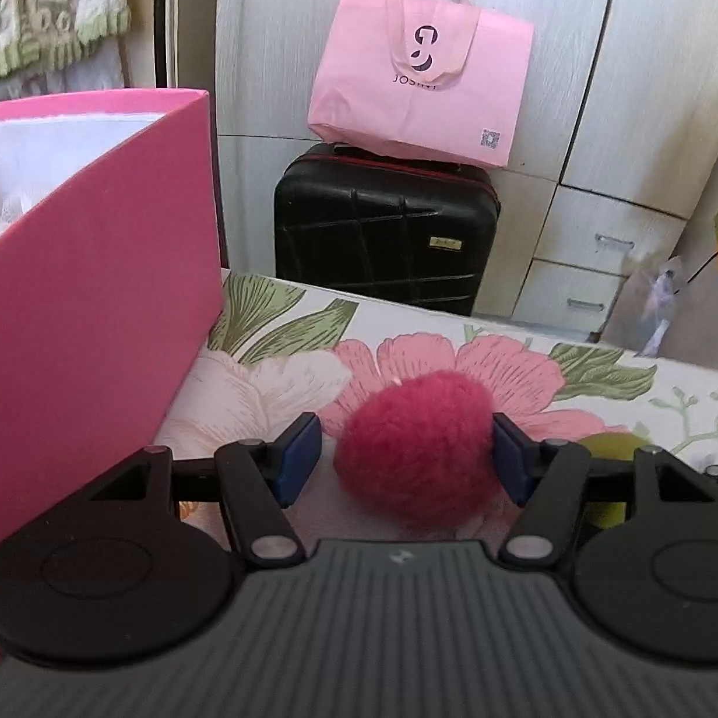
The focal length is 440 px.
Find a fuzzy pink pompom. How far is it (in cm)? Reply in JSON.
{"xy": [415, 450], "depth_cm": 13.0}
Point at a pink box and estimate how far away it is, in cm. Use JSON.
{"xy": [65, 342], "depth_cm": 9.0}
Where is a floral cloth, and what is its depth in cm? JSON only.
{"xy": [285, 351], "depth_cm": 19.6}
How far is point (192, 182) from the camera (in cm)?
14.6
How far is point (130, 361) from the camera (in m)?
0.127
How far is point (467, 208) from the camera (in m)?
0.631
